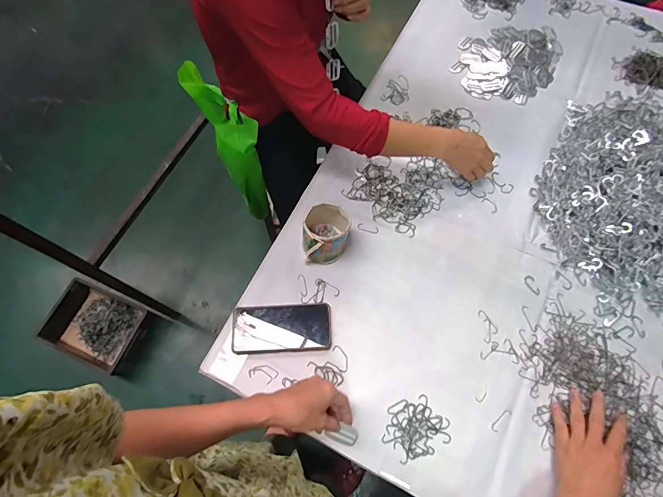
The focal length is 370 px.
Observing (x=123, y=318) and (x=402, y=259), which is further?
(x=123, y=318)

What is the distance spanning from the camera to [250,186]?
95.2 centimetres

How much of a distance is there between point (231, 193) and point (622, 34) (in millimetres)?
1358

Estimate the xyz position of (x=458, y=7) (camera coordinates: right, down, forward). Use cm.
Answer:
(32.9, -62.7, 96.0)

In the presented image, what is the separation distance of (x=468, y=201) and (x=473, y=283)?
175mm

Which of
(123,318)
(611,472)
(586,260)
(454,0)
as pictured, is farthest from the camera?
(123,318)

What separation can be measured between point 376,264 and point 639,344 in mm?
458

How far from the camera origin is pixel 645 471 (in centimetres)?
55.0

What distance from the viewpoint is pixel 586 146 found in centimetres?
76.1

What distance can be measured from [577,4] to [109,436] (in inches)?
51.01

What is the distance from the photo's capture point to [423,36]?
929 mm

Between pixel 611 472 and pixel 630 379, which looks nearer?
pixel 611 472

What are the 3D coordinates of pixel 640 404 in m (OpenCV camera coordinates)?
(0.488, 0.246, 0.584)

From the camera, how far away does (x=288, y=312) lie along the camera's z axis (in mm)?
656

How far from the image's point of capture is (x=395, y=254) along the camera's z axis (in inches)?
27.54

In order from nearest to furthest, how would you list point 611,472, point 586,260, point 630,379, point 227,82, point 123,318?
1. point 611,472
2. point 630,379
3. point 586,260
4. point 227,82
5. point 123,318

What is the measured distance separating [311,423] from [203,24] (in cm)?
72.0

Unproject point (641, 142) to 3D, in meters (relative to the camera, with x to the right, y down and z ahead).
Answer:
(0.622, -0.213, 0.742)

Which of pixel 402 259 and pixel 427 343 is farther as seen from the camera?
pixel 402 259

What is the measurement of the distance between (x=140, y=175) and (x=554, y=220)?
6.003 ft

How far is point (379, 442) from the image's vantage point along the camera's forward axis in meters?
0.58

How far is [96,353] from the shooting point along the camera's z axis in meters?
1.41

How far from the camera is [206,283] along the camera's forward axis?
1601mm
